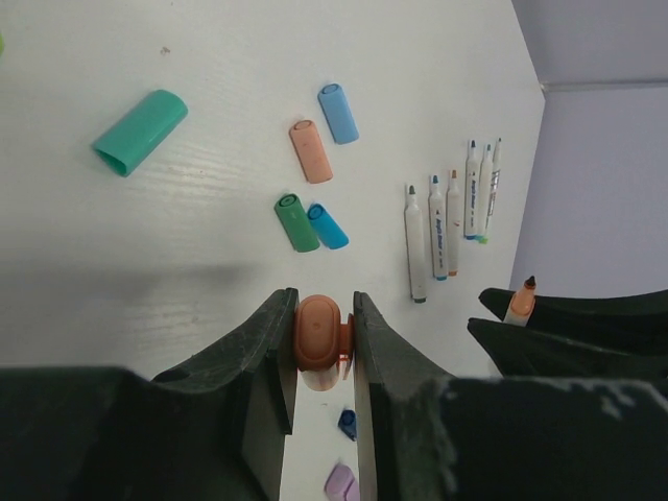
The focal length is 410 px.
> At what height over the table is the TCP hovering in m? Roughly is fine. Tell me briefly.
The tips are 0.05 metres up.
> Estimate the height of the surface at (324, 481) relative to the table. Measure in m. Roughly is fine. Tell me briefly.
It's 0.00 metres up.
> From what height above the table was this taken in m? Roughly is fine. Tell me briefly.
It's 0.13 metres up.
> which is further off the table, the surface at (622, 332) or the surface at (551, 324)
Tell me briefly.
It's the surface at (622, 332).
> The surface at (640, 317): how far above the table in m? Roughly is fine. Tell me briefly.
Its height is 0.16 metres.
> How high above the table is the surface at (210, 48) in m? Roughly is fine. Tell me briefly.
It's 0.00 metres up.
